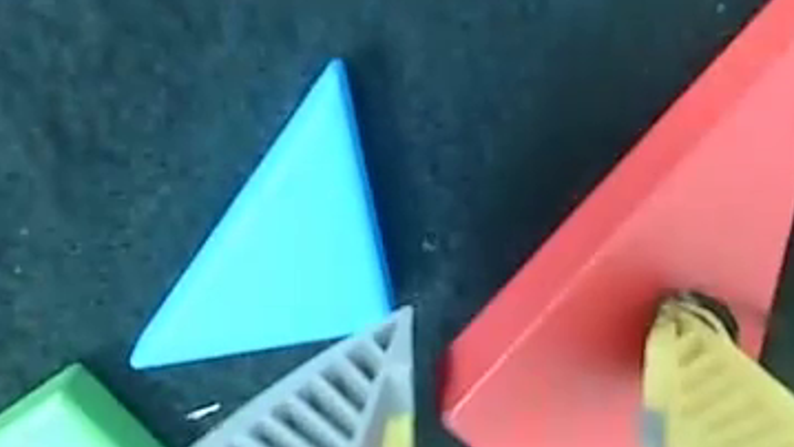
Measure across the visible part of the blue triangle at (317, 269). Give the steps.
Physical span ≈ 2.3 cm
Edge pixels: (228, 208), (385, 316)
Span in the image = √((385 − 228)² + (316 − 208)²) = 191 px
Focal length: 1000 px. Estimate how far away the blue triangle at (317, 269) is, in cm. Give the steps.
Depth = focal length × physical span ÷ span in the image = 1000 × 2.3 ÷ 191 = 12.0 cm
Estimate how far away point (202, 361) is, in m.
0.126
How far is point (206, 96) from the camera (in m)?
0.110
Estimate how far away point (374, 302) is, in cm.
12.1
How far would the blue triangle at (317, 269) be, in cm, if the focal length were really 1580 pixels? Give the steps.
Depth = focal length × physical span ÷ span in the image = 1580 × 2.3 ÷ 191 = 19.0 cm
